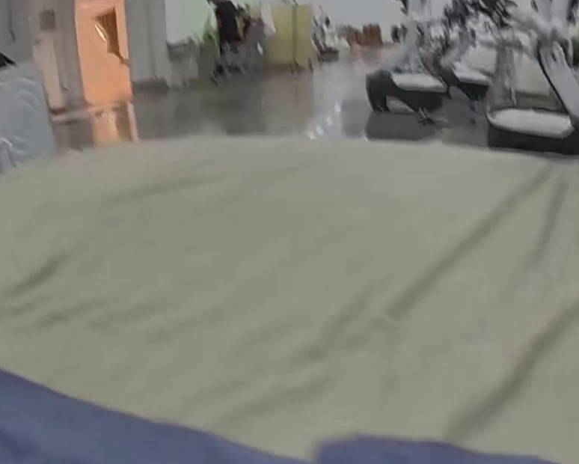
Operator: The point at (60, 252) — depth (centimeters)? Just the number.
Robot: 60.6
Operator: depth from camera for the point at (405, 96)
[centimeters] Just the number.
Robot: 366.3
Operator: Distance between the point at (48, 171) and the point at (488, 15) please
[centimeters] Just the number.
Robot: 257.3
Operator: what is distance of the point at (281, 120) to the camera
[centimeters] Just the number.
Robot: 393.4
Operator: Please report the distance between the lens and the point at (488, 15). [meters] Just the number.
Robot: 2.350
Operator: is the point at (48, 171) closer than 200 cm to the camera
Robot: yes
